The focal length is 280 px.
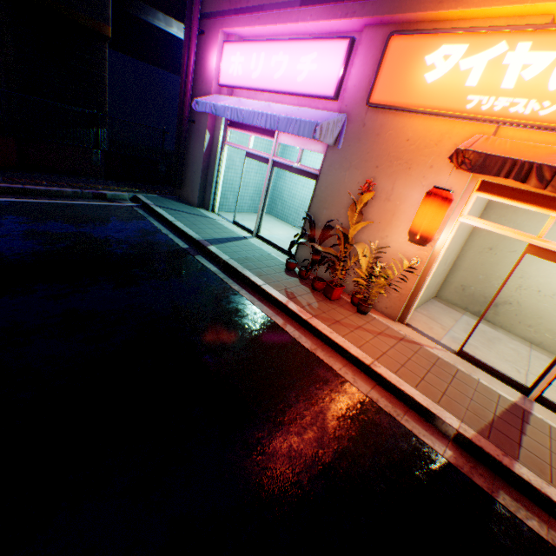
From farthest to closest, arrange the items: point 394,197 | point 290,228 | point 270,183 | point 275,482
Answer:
point 290,228 > point 270,183 > point 394,197 > point 275,482

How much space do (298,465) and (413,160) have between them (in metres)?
5.54

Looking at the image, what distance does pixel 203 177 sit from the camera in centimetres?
1007

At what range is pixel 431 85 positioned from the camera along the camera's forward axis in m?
4.92

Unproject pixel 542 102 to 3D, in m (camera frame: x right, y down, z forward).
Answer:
(3.83, -2.55, 4.03)

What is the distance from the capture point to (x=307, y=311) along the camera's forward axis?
561 cm

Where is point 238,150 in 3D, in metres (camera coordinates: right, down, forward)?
(-1.44, -4.62, 10.10)

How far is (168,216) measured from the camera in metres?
8.75

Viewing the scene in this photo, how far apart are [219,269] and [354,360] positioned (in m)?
3.76

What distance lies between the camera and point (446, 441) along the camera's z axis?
379 centimetres

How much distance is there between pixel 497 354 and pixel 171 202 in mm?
10624

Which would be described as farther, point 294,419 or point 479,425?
point 479,425

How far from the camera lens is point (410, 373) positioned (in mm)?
4617

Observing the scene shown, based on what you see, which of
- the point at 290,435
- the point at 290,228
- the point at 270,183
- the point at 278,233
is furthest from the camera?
the point at 290,228

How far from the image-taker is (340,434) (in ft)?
11.4

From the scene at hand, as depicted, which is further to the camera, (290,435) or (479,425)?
(479,425)

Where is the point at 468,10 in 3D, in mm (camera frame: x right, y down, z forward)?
(3001, -4204, 4375)

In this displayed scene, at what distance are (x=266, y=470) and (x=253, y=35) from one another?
33.6 ft

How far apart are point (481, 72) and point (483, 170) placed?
5.82 feet

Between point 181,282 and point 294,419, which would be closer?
point 294,419

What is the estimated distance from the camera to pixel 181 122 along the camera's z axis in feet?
32.3

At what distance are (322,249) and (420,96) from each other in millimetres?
3309

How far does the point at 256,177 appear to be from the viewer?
443 inches
